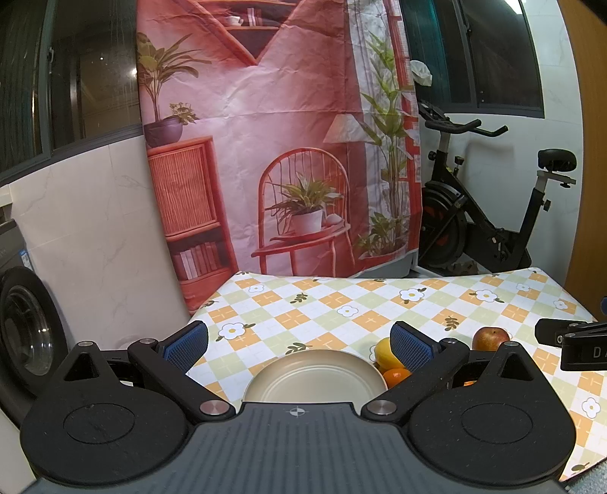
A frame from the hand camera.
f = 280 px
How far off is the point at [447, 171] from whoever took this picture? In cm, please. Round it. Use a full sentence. The point at [447, 171] appears at a camera distance of 133 centimetres.
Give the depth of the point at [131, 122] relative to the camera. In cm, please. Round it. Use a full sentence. The point at [131, 122] has a depth from the camera of 100 centimetres.
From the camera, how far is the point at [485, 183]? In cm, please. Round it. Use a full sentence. The point at [485, 183] lies at roughly 137 centimetres from the camera.
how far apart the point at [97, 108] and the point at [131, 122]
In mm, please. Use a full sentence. From the point at [97, 108] to the point at [131, 122] it is 207 millimetres.
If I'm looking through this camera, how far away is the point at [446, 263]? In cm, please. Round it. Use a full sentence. The distance between the lens and the point at [446, 263] is 149 centimetres.
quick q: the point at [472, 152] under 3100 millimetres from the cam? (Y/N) Y
